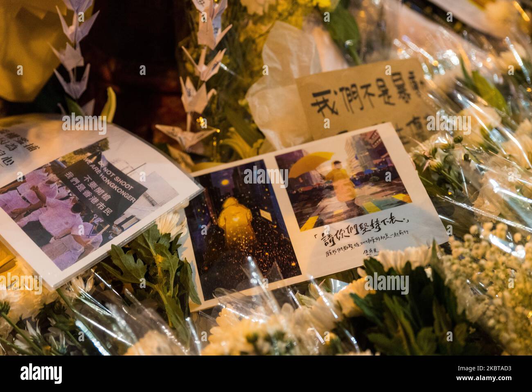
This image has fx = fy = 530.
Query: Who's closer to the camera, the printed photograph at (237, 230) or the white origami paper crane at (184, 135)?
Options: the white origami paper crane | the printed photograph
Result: the printed photograph
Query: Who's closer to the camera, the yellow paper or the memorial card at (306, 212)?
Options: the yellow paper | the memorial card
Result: the memorial card
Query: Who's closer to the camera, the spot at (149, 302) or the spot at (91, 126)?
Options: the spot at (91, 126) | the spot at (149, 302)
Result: the spot at (149, 302)
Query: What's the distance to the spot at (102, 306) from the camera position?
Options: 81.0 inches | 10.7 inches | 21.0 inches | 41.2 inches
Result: 21.0 inches
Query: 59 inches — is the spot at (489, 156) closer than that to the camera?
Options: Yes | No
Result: Yes
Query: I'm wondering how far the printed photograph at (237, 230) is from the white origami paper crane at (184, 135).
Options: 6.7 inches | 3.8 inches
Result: 6.7 inches
